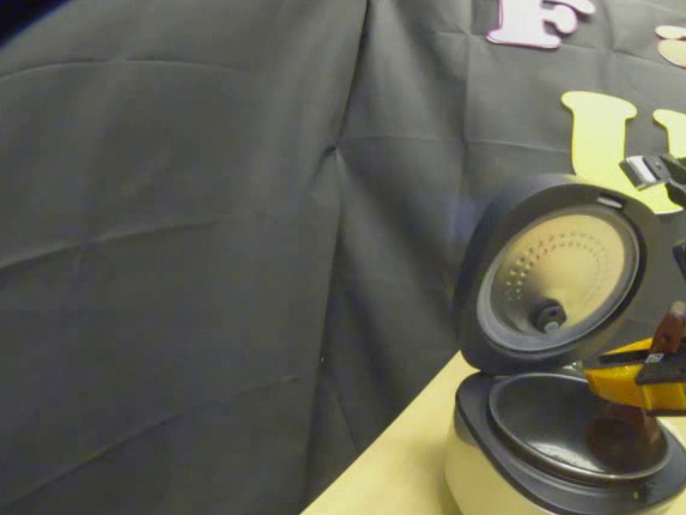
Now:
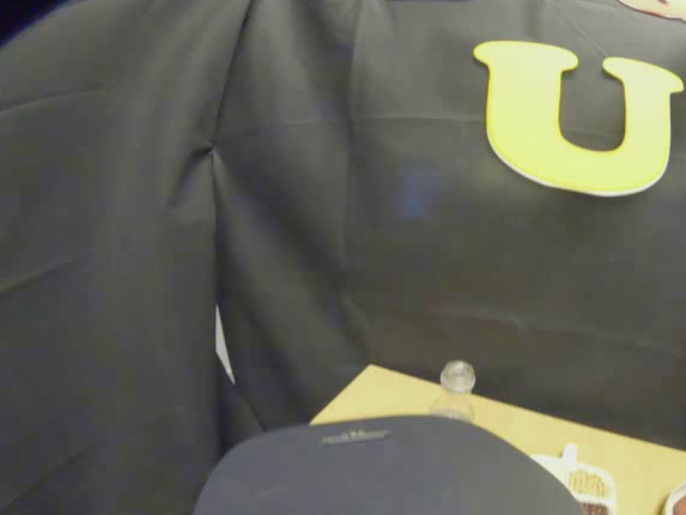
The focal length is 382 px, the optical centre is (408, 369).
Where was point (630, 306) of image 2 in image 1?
[672, 300]
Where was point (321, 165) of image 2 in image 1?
[438, 177]
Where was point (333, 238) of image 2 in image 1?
[444, 238]
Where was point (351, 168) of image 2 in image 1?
[464, 182]
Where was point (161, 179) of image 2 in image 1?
[297, 167]
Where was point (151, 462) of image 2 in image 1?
[245, 429]
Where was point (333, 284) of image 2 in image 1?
[440, 276]
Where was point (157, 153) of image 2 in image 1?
[296, 144]
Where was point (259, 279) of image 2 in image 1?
[369, 268]
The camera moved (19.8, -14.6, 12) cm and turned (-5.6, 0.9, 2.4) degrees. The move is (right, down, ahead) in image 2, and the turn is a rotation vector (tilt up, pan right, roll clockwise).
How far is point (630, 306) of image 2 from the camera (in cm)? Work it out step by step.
Same point in image 1: (672, 300)
Lens distortion: too large to triangulate
Depth ≈ 57.7 cm
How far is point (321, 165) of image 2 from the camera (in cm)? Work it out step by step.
Same point in image 1: (438, 177)
Lens distortion: too large to triangulate
Depth ≈ 61.1 cm
